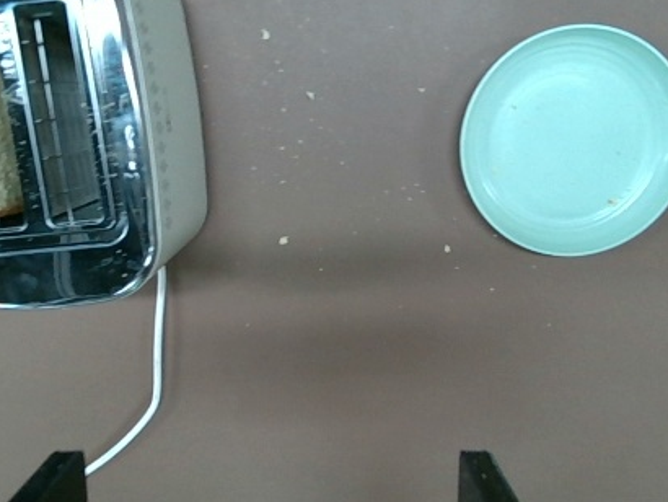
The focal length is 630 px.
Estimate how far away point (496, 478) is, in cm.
13.2
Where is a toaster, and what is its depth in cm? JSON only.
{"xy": [79, 23], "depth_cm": 38.1}
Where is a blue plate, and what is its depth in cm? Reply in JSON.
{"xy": [579, 121], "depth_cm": 55.3}
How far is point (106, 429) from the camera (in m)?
0.63
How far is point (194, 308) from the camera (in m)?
0.60
